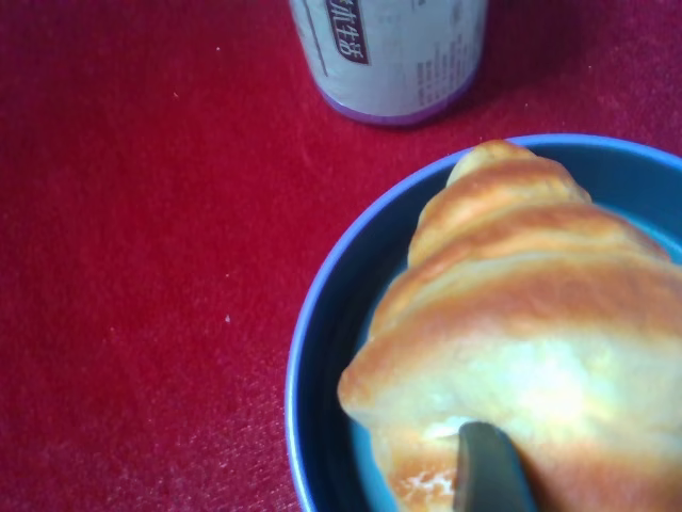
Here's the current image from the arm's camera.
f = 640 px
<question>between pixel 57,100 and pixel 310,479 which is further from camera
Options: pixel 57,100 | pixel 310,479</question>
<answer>pixel 57,100</answer>
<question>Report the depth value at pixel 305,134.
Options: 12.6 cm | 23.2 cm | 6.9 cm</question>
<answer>23.2 cm</answer>
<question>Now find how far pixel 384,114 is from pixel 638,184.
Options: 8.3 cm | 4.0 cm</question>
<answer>8.3 cm</answer>
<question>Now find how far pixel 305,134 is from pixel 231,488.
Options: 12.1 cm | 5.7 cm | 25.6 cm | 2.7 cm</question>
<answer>12.1 cm</answer>
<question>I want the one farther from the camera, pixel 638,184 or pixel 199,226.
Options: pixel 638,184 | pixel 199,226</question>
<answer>pixel 199,226</answer>
